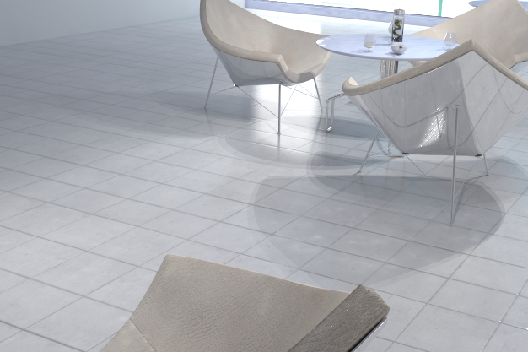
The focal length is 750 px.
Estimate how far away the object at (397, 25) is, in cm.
411.4
